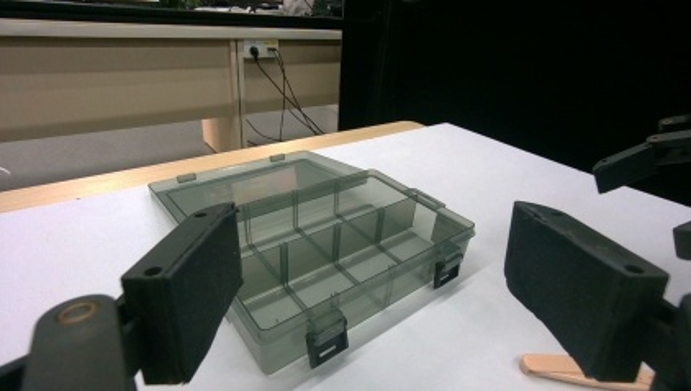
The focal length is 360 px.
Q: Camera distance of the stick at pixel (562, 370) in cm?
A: 21.8 centimeters
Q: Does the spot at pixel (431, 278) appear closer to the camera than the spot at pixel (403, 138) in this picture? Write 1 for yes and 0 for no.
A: 1
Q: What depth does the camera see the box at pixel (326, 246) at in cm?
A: 28.7 centimeters
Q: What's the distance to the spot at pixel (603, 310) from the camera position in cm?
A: 6.8 centimeters
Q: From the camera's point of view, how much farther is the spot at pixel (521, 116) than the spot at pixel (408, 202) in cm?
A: 55.2 centimeters
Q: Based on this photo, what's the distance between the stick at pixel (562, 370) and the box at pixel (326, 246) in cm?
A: 17.8 centimeters
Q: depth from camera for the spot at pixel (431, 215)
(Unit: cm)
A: 32.8 centimeters
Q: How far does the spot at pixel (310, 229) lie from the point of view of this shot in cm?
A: 34.3 centimeters
